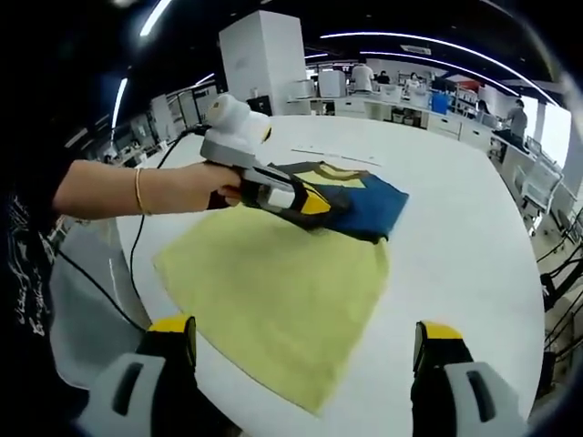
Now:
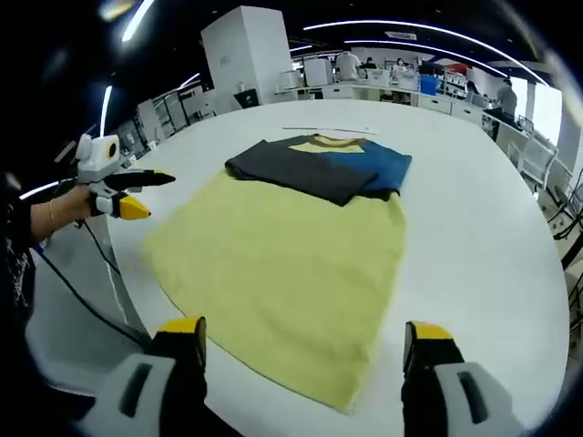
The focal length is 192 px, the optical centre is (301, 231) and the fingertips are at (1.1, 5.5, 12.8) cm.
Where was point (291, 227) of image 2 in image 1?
[288, 260]
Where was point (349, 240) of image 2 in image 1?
[336, 279]
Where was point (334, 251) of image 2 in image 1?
[323, 287]
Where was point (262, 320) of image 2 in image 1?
[257, 336]
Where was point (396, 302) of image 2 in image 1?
[368, 335]
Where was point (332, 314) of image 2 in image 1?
[314, 339]
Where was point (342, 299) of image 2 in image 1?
[324, 328]
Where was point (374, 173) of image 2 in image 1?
[369, 213]
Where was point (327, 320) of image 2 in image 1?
[310, 343]
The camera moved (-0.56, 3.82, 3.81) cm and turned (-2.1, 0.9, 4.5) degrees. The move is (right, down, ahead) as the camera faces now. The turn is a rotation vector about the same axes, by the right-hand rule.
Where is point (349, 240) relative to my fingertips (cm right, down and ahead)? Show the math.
Match in image 1: (336, 279)
Lens distortion: small
Corrected for the turn = (336, 279) rotated by (2.1, -0.9, -4.5) degrees = (336, 269)
Parallax in y = 269 - 240 = 29 px
Pixels from centre = 269 - 231 = 38 px
Depth = (focal length · move down - pixels from centre · move ahead) / parallax = (192 · 3.82 - 38 · 3.81) / 29 = (733.44 - 144.78) / 29 = 588.66 / 29 = 20.3 cm
Right of the camera = (x - centre x) · depth / focal length = (349 - 301) · 20.3 / 192 = 5.1 cm
Down from the camera = (y - centre y) · depth / focal length = (240 - 231) · 20.3 / 192 = 1.0 cm
Offset = (right, down, depth) - fingertips = (5.1, 1.0, 20.3) - (1.1, 5.5, 12.8) = (4.0, -4.5, 7.5) cm
Between the fingers? no
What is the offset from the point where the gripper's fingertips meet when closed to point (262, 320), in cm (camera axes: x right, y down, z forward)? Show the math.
Match in image 1: (257, 336)
Lens distortion: too large to triangulate
Depth ≈ 14.7 cm
Right of the camera ≈ -3.3 cm
Down from the camera ≈ 7.5 cm
Offset = (right, down, depth) - fingertips = (-3.3, 7.5, 14.7) - (1.1, 5.5, 12.8) = (-4.4, 2.0, 1.9) cm
Between the fingers? no
